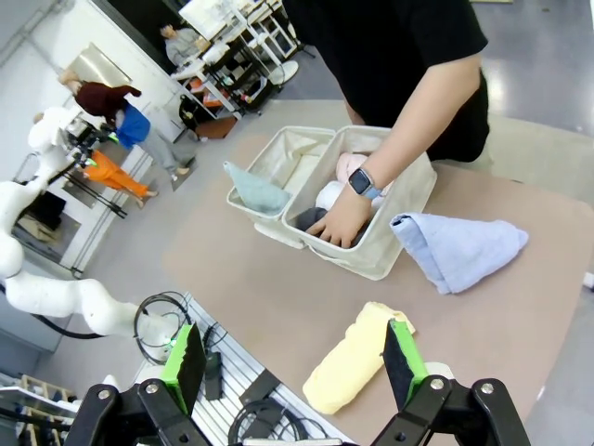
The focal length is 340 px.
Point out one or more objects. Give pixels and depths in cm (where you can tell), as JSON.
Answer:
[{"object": "light blue cone towel", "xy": [459, 247], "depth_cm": 48.0}, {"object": "pale mint cone towel", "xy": [256, 190]}, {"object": "yellow roll", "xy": [357, 358]}, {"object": "dark grey roll", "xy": [309, 218]}, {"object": "pink roll", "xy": [348, 166]}]

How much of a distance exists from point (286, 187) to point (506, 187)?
60.6cm

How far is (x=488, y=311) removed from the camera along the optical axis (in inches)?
20.25

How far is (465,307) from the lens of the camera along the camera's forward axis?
0.550 meters

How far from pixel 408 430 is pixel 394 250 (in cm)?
61.7

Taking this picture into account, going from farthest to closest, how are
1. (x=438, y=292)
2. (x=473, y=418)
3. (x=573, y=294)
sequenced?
(x=438, y=292) > (x=573, y=294) > (x=473, y=418)

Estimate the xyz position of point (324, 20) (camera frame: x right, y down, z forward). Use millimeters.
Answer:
(63, -407, 559)

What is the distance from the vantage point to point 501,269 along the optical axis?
1.729 ft

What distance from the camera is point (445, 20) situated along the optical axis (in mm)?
405

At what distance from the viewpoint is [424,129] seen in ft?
1.631

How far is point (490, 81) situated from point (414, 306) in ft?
6.480

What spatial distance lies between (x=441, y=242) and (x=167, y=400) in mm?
472

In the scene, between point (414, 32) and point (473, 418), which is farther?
point (414, 32)

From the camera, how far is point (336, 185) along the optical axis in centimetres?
75.9

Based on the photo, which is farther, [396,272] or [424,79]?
[396,272]

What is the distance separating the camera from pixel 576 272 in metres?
0.420

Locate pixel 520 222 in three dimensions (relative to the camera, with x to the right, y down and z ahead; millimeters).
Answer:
(430, -21, 538)

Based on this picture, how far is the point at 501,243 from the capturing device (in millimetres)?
468
